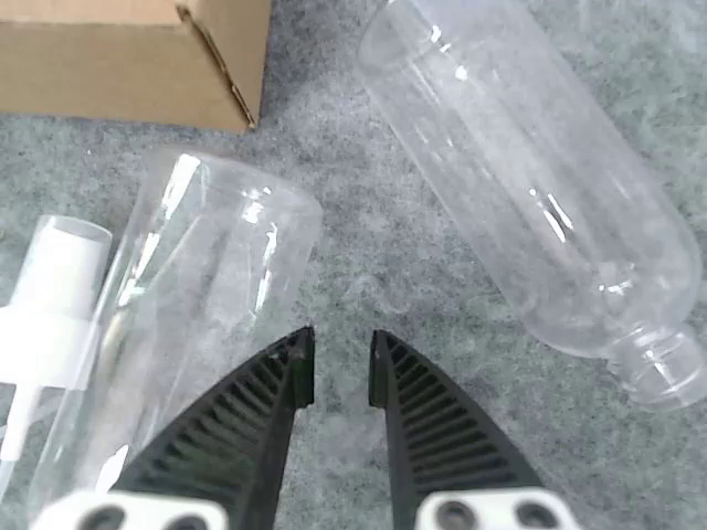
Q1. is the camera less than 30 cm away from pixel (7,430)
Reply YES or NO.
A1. YES

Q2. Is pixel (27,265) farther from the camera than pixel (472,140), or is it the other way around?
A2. pixel (472,140)

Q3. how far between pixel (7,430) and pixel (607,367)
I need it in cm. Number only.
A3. 16.7

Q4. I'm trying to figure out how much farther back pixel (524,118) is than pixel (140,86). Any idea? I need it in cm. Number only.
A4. 3.0

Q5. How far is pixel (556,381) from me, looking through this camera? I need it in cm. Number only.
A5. 14.6

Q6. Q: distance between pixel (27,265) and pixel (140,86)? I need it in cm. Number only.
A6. 5.8

